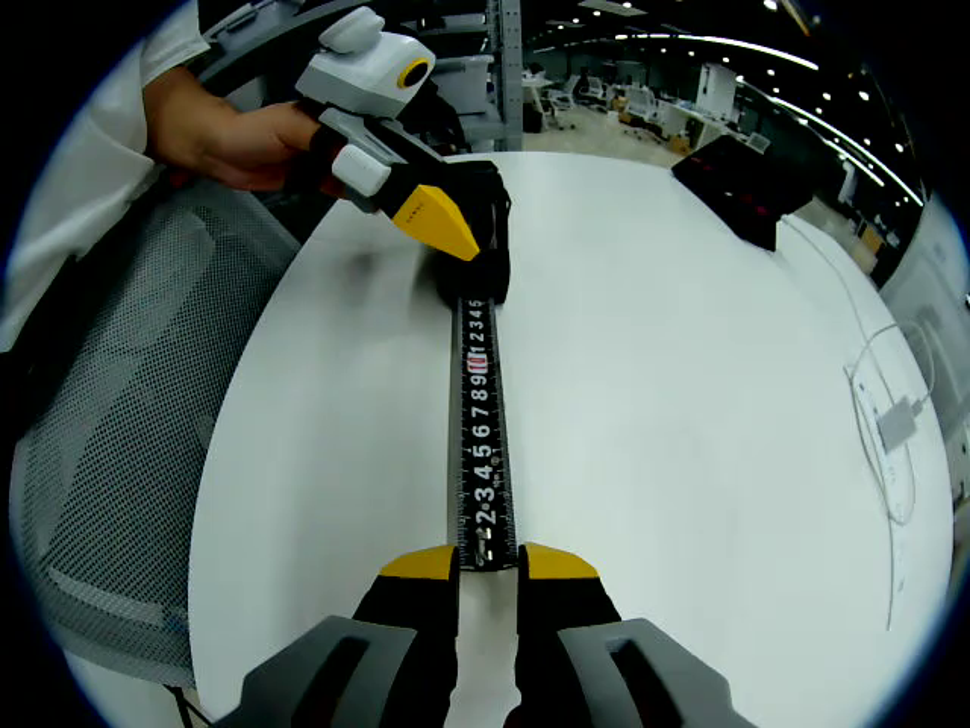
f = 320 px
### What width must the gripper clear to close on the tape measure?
22 millimetres

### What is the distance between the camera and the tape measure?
122 millimetres

